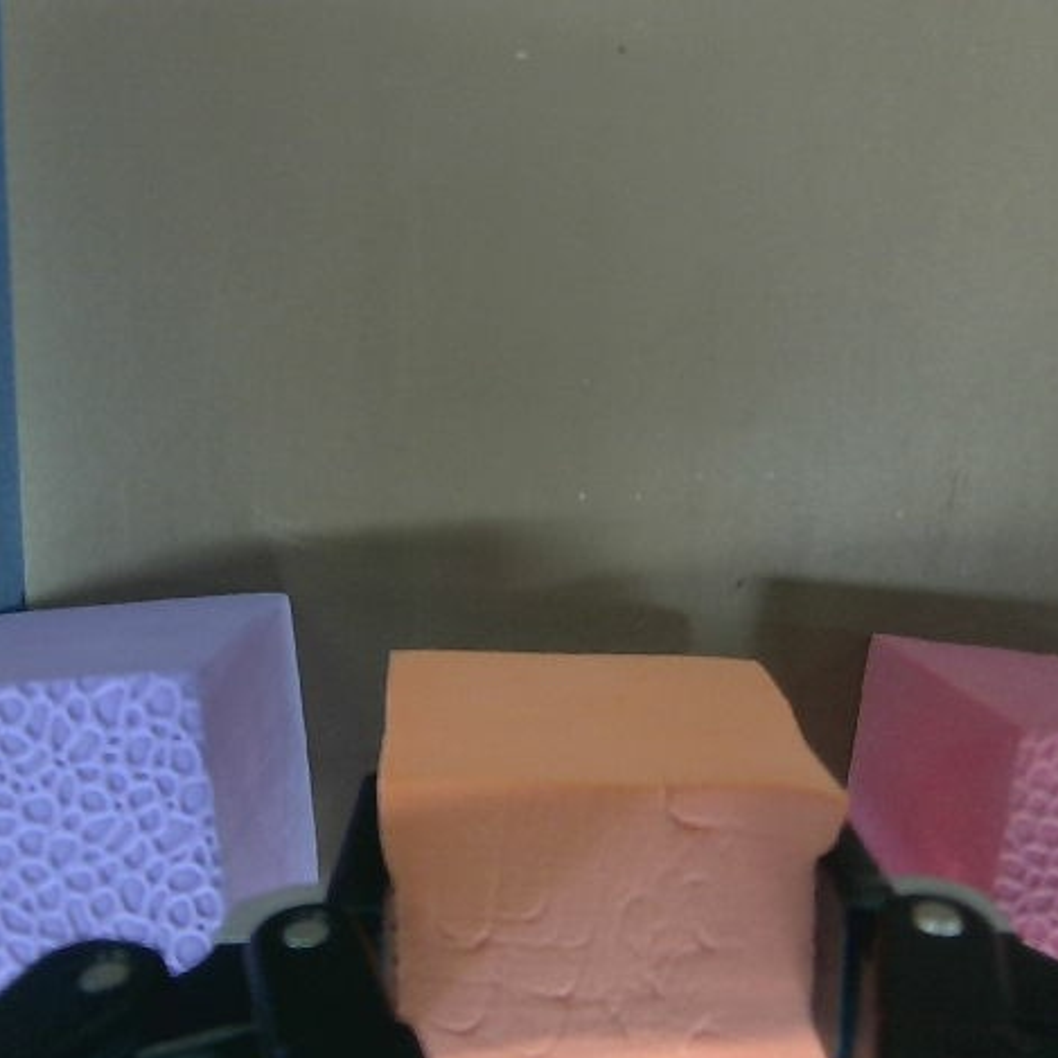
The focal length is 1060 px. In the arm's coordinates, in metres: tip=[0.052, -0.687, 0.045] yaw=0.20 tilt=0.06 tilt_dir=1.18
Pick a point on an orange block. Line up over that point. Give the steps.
Orange block: pixel (610, 824)
Where the gripper would land: (597, 794)
Gap right in the image ~ 0.000 m
Gap up in the image ~ 0.008 m, after correcting for the viewing angle (in raw pixels, the point is below the landing spot)
Image right, in the arm's axes = (cos(yaw), sin(yaw)) = (cos(0.20), sin(0.20)) = (0.980, 0.199)
Image up, in the arm's axes = (-sin(yaw), cos(yaw)) = (-0.199, 0.980)
Move = gap right * image right + gap up * image up = 0.000 * (0.980, 0.199) + 0.008 * (-0.199, 0.980) = (-0.002, 0.008) m
Target = tip + move = (0.052, -0.687) + (-0.002, 0.008) = (0.050, -0.679) m
Length of the move = sqrt((-0.002)**2 + 0.008**2) = 0.008 m
Lined up before the move (within 0.02 m)? 0.008 < 0.02, so yes
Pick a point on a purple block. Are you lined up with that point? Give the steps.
Purple block: pixel (14, 788)
Where the gripper would land: (597, 794)
Gap right in the image ~ -0.076 m
Gap up in the image ~ 0.011 m
Image right, in the arm's axes = (cos(yaw), sin(yaw)) = (cos(0.20), sin(0.20)) = (0.980, 0.199)
Image up, in the arm's axes = (-sin(yaw), cos(yaw)) = (-0.199, 0.980)
Move = gap right * image right + gap up * image up = -0.076 * (0.980, 0.199) + 0.011 * (-0.199, 0.980) = (-0.077, -0.004) m
Target = tip + move = (0.052, -0.687) + (-0.077, -0.004) = (-0.025, -0.691) m
Length of the move = sqrt((-0.077)**2 + (-0.004)**2) = 0.077 m
Lined up (within 0.02 m)? 0.077 >= 0.02, so no
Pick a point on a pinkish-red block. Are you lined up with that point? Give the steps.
Pinkish-red block: pixel (1052, 783)
Where the gripper would land: (597, 794)
Gap right in the image ~ 0.061 m
Gap up in the image ~ 0.006 m
Image right, in the arm's axes = (cos(yaw), sin(yaw)) = (cos(0.20), sin(0.20)) = (0.980, 0.199)
Image up, in the arm's axes = (-sin(yaw), cos(yaw)) = (-0.199, 0.980)
Move = gap right * image right + gap up * image up = 0.061 * (0.980, 0.199) + 0.006 * (-0.199, 0.980) = (0.059, 0.018) m
Target = tip + move = (0.052, -0.687) + (0.059, 0.018) = (0.111, -0.669) m
Length of the move = sqrt(0.059**2 + 0.018**2) = 0.062 m
Lined up (within 0.02 m)? 0.062 >= 0.02, so no
